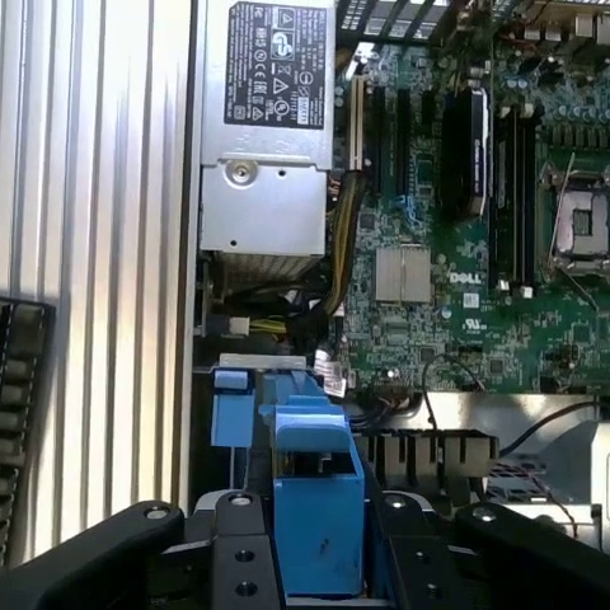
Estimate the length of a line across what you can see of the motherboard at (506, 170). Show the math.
Actual size ≈ 29.8 cm
Opposite edges: (503, 391), (508, 29)
Size in pixels = √((508 - 503)² + (391 - 29)²) = 362 px
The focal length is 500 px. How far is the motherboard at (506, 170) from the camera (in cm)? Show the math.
Depth = focal length × actual size / size in pixels = 500 × 29.8 / 362 = 41.2 cm
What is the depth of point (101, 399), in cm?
40.8
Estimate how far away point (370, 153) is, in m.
0.40
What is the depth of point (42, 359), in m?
0.39
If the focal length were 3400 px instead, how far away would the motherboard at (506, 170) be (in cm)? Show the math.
Depth = focal length × actual size / size in pixels = 3400 × 29.8 / 362 = 279.9 cm
